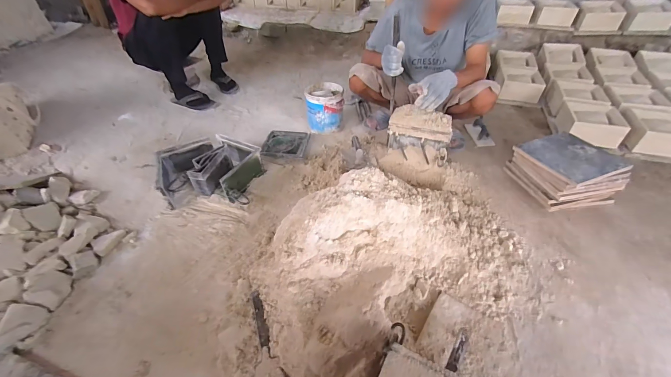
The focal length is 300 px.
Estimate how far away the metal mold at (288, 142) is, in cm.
130.5
